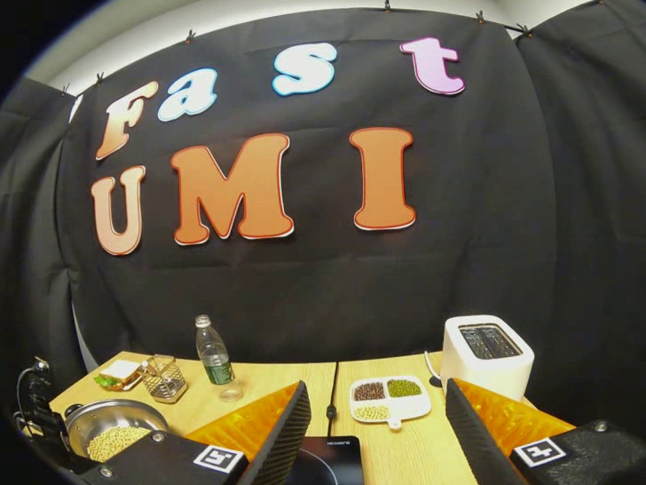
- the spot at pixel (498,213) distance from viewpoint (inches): 26.3
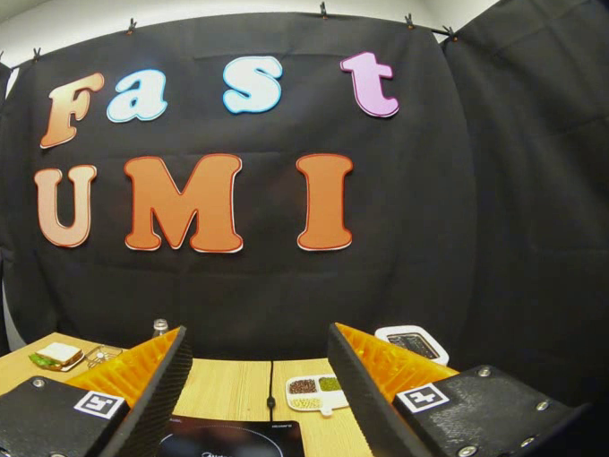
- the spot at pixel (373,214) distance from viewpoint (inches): 32.4
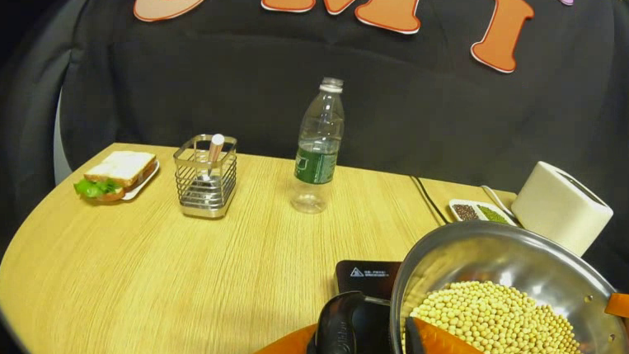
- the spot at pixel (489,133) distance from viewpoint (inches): 24.4
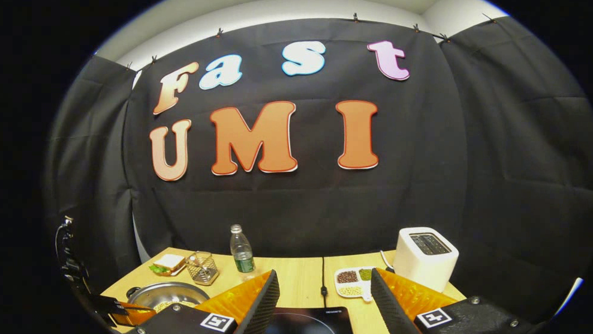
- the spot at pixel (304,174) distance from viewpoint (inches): 27.6
